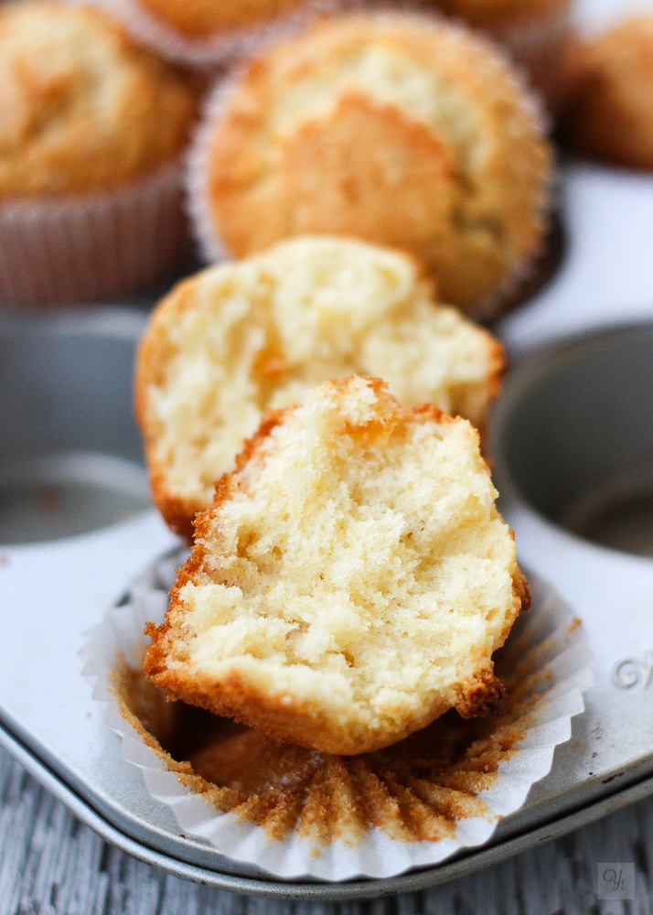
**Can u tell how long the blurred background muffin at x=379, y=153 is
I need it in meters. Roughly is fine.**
0.08 m

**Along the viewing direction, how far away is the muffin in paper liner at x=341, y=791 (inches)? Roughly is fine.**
8 in

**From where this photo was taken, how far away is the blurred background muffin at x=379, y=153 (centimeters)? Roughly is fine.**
28 cm

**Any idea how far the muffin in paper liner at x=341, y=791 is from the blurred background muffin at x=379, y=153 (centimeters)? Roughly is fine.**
14 cm

